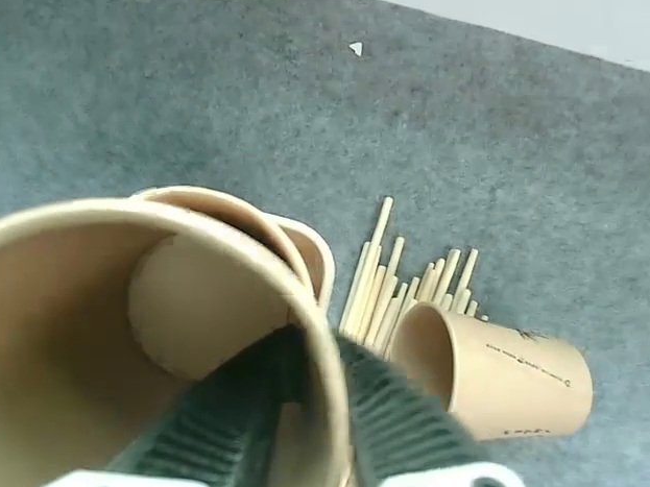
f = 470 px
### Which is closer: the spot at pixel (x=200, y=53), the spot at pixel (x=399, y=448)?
The spot at pixel (x=399, y=448) is nearer.

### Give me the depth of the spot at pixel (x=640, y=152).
33.3 cm.

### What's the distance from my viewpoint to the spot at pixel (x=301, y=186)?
Close to 32.8 cm.

